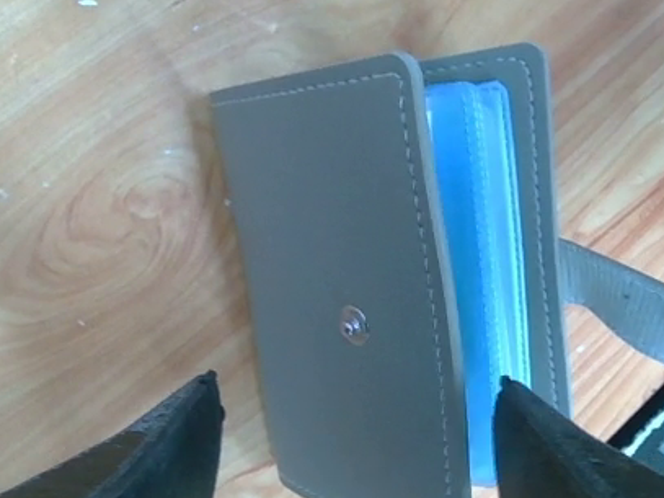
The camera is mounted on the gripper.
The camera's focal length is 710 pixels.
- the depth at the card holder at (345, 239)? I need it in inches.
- Roughly 5.8 in
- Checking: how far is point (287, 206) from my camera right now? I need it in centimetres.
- Roughly 16.2 cm
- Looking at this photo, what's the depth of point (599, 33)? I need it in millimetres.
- Roughly 228 mm
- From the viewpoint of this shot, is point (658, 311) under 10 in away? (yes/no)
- Yes
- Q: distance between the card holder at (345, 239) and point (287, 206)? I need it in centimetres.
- Roughly 2.1 cm
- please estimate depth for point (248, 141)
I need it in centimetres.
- Roughly 16.9 cm
